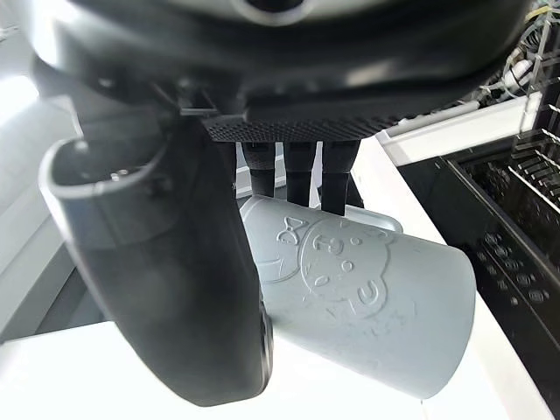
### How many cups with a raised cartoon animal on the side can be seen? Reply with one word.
One

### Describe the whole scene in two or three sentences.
A black robotic hand is over a bright white surface, next to a pale cup that lies tilted on its side and has a raised cartoon animal design. To the right is a black panel or rack-like piece of equipment, with some wires near the top corner.

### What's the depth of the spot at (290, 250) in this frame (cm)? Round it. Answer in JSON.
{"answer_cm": 11}

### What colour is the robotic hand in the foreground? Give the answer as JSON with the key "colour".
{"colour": "black"}

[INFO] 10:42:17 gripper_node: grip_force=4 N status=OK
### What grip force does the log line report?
4 N

